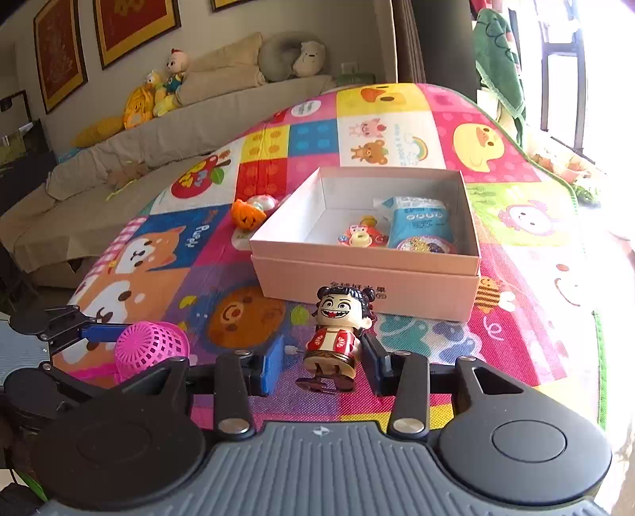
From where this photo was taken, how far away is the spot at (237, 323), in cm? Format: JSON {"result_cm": 28.0}
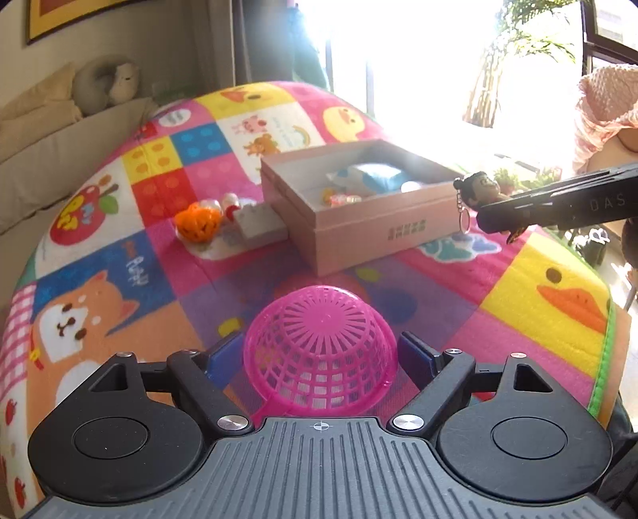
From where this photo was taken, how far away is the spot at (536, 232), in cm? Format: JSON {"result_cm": 33.1}
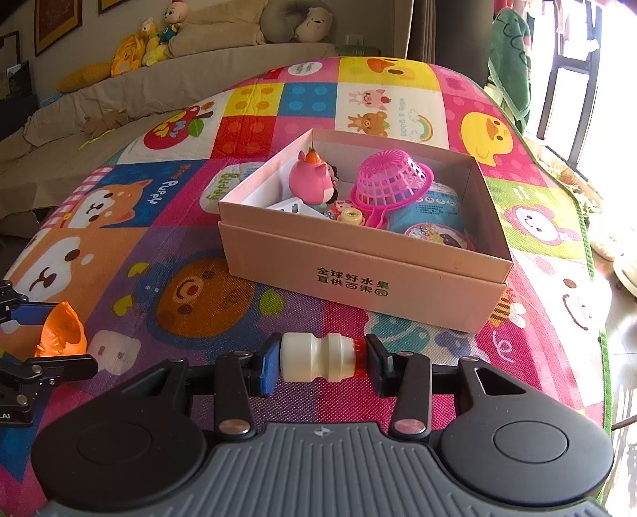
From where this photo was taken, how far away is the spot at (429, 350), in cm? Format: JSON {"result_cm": 18.8}
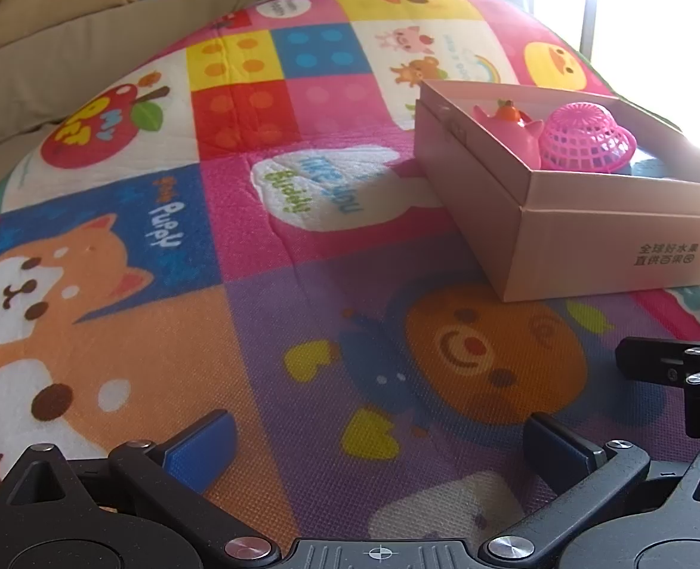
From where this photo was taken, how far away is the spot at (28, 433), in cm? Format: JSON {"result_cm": 14.7}
